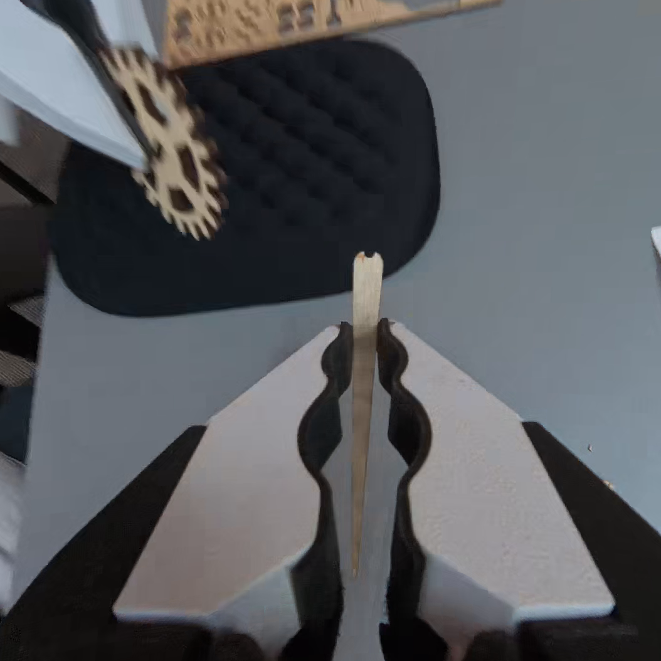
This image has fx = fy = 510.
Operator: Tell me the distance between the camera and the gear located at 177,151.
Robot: The camera is 0.125 m from the gear located at 177,151.
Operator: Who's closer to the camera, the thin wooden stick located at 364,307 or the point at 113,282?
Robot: The thin wooden stick located at 364,307 is closer.
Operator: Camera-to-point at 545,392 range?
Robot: Maybe 0.185 m.
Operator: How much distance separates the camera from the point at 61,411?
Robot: The camera is 0.239 m from the point at 61,411.
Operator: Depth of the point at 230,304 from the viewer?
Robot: I'd say 0.231 m.
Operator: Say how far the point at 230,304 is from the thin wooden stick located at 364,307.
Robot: That's roughly 0.101 m.
